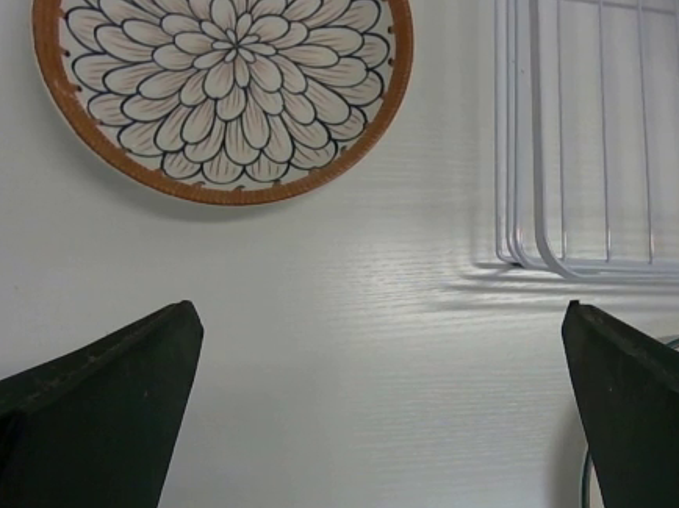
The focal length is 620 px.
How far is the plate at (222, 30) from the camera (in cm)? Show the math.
Physical size ≈ 20.2 cm
Edges: (33, 34), (412, 34)
Apparent size = 412 − 33 = 379 px
Depth = focal length × physical size ÷ apparent size = 620 × 20.2 ÷ 379 = 33.0 cm
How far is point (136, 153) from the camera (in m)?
0.326
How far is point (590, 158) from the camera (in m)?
0.410
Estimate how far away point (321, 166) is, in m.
0.351
